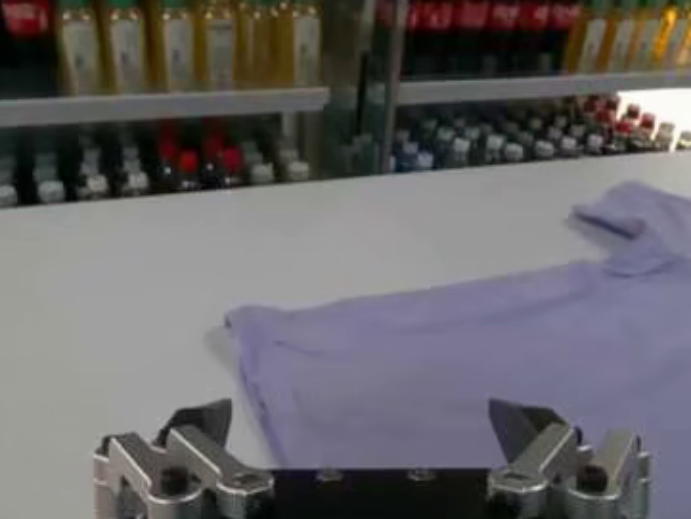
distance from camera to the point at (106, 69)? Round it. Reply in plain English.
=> That's 96 centimeters.
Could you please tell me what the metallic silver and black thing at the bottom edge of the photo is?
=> It is a robot gripper with two jaws.
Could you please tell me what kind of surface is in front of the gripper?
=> It is a smooth, white tabletop.
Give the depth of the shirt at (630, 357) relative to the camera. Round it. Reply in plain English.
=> 41 centimeters from the camera.
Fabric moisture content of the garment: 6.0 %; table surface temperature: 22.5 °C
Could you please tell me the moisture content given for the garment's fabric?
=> The garment's fabric moisture content is given as 6.0 %.
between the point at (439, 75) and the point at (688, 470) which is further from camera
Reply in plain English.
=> The farther one is the point at (439, 75).
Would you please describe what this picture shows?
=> A two-fingered robot gripper is held over a light purple garment lying on a white table, with shelves of bottled drinks in the background.
